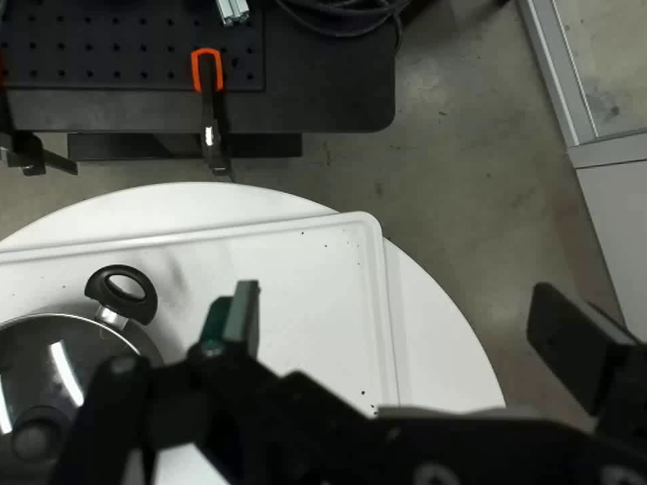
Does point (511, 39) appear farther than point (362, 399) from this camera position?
Yes

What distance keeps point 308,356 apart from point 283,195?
23.0cm

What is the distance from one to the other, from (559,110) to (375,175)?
2.057 ft

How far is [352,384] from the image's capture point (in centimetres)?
71.1

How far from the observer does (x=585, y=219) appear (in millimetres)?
1661

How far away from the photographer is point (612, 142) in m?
1.448

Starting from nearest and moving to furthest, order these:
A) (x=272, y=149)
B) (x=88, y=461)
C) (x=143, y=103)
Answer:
(x=88, y=461) → (x=143, y=103) → (x=272, y=149)

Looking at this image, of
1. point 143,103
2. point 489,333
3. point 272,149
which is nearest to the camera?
point 143,103

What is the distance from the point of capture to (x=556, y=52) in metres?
1.563

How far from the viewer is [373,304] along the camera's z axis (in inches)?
27.77

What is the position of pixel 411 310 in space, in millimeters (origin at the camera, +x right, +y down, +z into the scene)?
(125, 98, 714)

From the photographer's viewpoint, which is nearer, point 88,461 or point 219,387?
point 88,461

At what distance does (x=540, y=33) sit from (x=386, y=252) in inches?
48.10

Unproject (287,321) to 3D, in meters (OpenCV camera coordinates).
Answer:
(-0.051, 0.111, 0.692)

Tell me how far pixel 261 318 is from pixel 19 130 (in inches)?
14.59

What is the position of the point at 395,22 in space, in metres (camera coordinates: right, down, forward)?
(0.079, -0.243, 0.551)

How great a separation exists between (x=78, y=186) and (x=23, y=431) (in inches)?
39.91

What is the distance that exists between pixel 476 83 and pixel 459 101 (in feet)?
0.262

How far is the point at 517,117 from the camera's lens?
1613 millimetres

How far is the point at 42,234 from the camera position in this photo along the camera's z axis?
0.638 metres

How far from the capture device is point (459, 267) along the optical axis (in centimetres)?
160.4

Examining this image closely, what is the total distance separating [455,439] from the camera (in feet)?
0.305

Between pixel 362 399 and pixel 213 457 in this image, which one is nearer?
pixel 213 457
